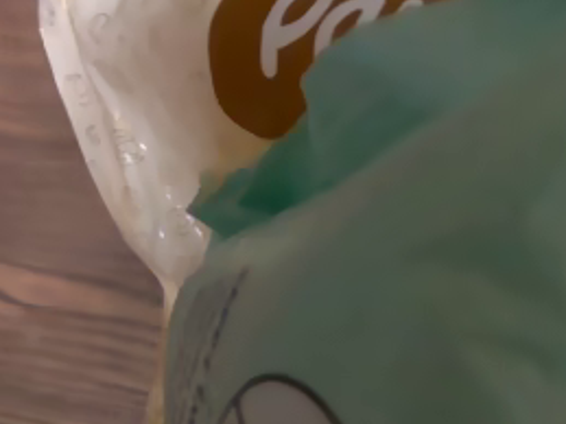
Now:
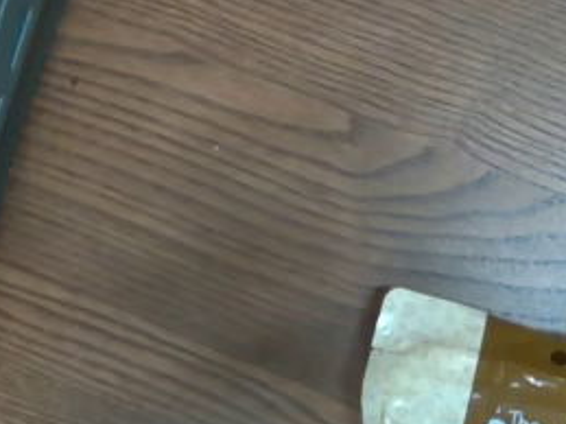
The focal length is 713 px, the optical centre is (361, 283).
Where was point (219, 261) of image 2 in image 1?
out of view
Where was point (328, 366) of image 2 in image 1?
[6, 225]
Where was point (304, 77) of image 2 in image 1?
out of view
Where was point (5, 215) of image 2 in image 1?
out of view
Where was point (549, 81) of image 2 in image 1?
out of view
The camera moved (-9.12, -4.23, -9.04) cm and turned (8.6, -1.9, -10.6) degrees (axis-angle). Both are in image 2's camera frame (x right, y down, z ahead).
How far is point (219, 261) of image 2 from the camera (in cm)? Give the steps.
In image 1: out of view, so can't triangulate
Estimated depth ≈ 32.4 cm
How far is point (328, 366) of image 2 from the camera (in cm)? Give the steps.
In image 1: (6, 225)
Lens distortion: small
Without the rotation = (6, 225) rotated by (-8.6, 1.9, 10.6) degrees = (44, 271)
Disparity in x = 44 - 328 = -284 px
Pixels from centre = 44 - 361 = -317 px
Depth = (focal length * move right - pixels from centre * move ahead) / disparity = (713 * (-9.12) - (-317) * (-9.04)) / (-284) = (-6502.56 - 2865.68) / (-284) = -9368.24 / (-284) = 33.0 cm
